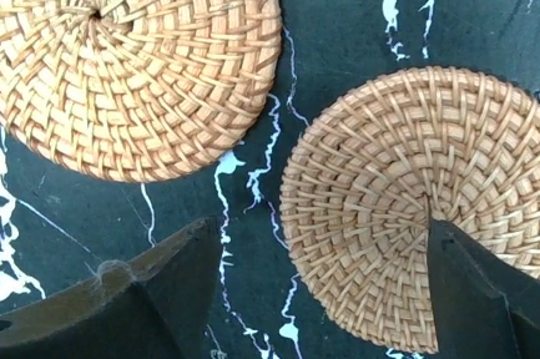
In the approach direction, what's the distance between the fingertips and the woven coaster at <99, 19>?

57mm

Which way, and how far, should the hand shift sideways to be centered on the woven coaster at <99, 19>?

66mm left

